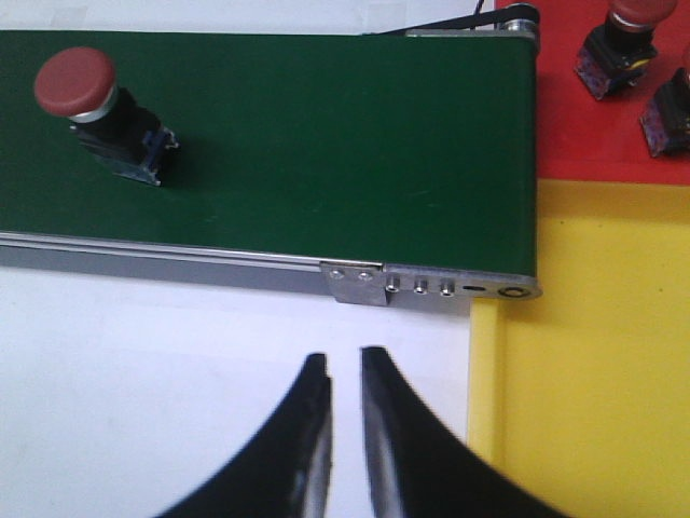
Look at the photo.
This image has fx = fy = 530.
Because of the red tray at column 583, row 131, which side of the frame is the risky lane, left or right?
right
Say the red tray at column 583, row 131 is blown rightward. Does it drift toward the edge or the middle of the image?
the edge
If you cut the picture in two and binned the half with the part of the yellow tray at column 603, row 345, which half, right or left, did you bin?
right
With the picture turned half a revolution, where would the gripper lie relative to the red button at column 93, row 108, right or left?
left
